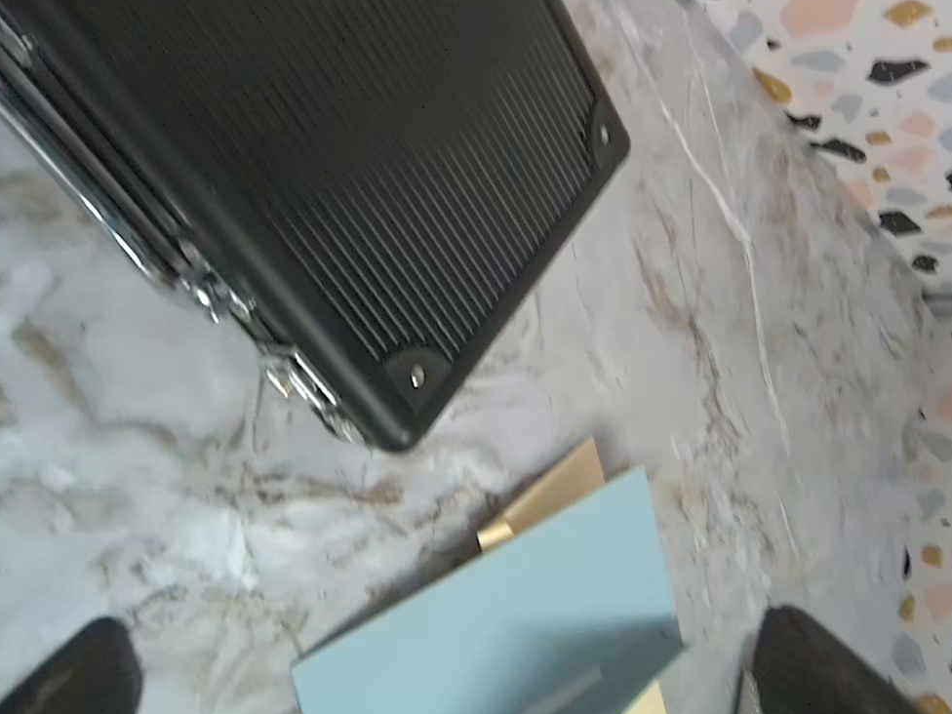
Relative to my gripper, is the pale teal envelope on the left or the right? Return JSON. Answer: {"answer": "right"}
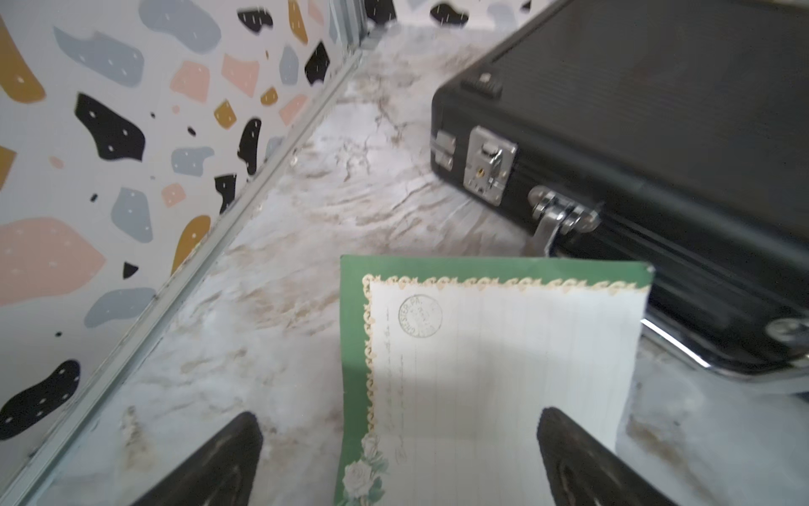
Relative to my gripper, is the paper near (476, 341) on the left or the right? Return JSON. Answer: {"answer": "right"}
